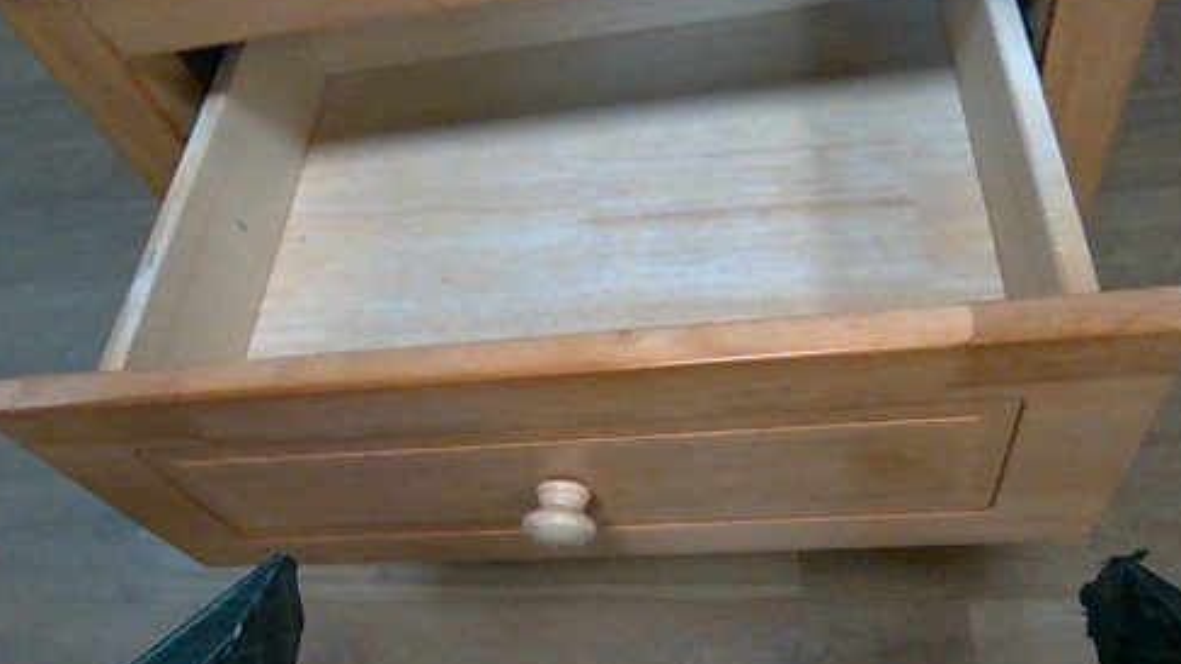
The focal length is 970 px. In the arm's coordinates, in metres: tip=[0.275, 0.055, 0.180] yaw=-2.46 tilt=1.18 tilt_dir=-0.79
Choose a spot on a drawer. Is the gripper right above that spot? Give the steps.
Drawer: at (622, 243)
Where the gripper would land: below the image
Error right in the image ≈ -0.050 m
Error up in the image ≈ 0.261 m
Image right, in the arm's axes = (cos(yaw), sin(yaw)) = (cos(-2.46), sin(-2.46)) = (-0.777, -0.630)
Image up, in the arm's axes = (-sin(yaw), cos(yaw)) = (0.630, -0.777)
Move = error right × image right + error up × image up = -0.050 × (-0.777, -0.630) + 0.261 × (0.630, -0.777) = (0.203, -0.171) m
New position = tip + move = (0.275, 0.055) + (0.203, -0.171) = (0.478, -0.116) m
Distance to move = √(0.203² + (-0.171)²) = 0.265 m
Lined up (within 0.02 m)? 0.265 ≥ 0.02, so no
